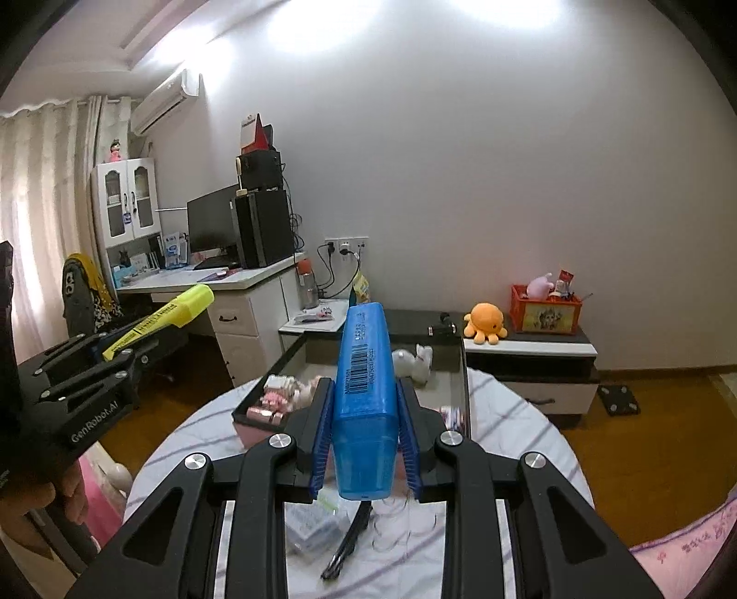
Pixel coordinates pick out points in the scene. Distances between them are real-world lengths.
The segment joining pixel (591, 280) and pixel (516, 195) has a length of 59.2 cm.
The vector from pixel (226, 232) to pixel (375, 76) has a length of 119.3 cm.
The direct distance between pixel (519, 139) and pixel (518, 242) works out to 50.2 cm.
